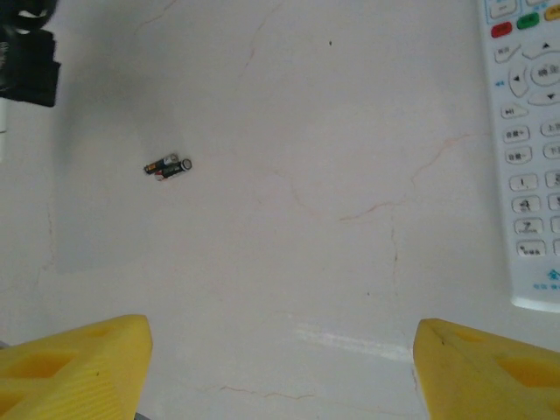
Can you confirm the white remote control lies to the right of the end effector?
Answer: Yes.
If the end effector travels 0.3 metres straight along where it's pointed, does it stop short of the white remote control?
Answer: No.
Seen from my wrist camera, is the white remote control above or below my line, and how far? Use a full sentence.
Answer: From the hand camera's perspective, the white remote control is offset from the gripper centerline by 0.076 metres up.
